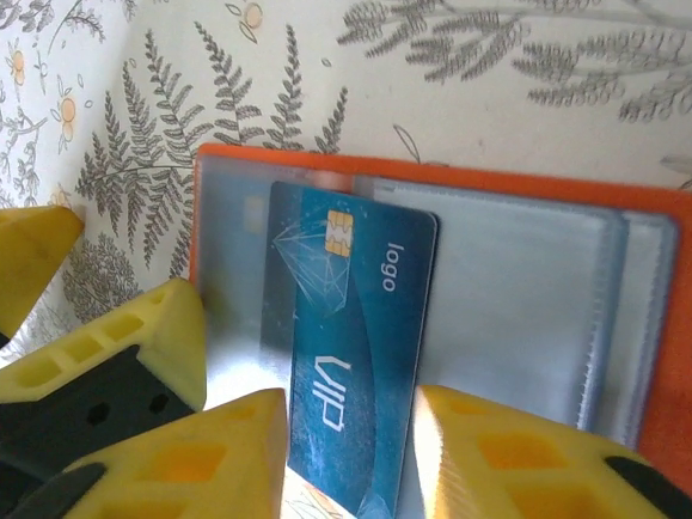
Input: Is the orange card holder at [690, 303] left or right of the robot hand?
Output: Right.
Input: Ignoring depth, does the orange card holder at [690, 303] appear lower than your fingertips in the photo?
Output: No.
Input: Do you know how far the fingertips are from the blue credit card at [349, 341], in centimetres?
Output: Roughly 3 cm.
